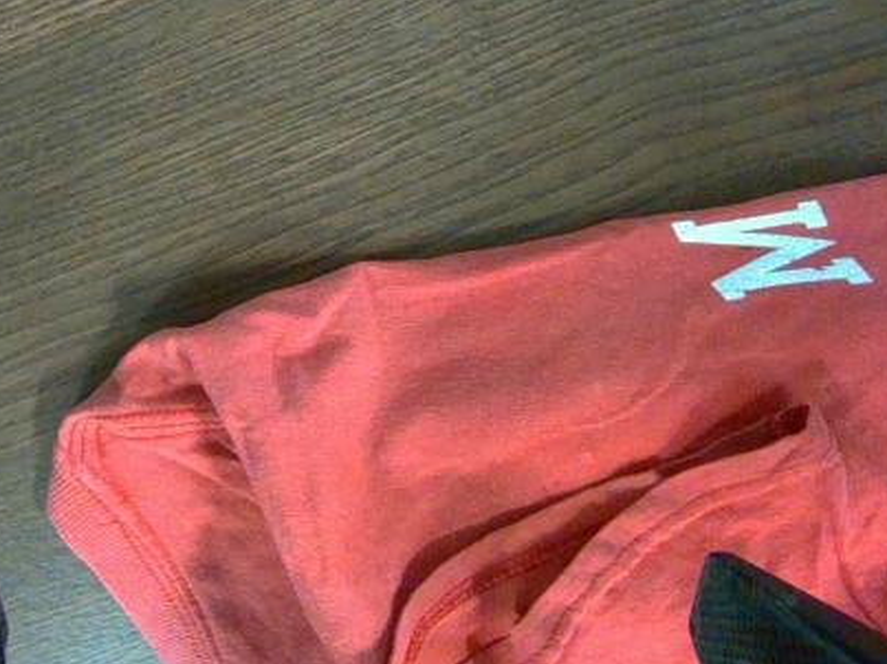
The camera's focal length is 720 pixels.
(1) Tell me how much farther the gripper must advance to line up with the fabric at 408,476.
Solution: Something like 3.8 inches.
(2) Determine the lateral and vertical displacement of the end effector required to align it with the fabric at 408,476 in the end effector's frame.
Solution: It's 0.6 inches to the right and 2.1 inches down.
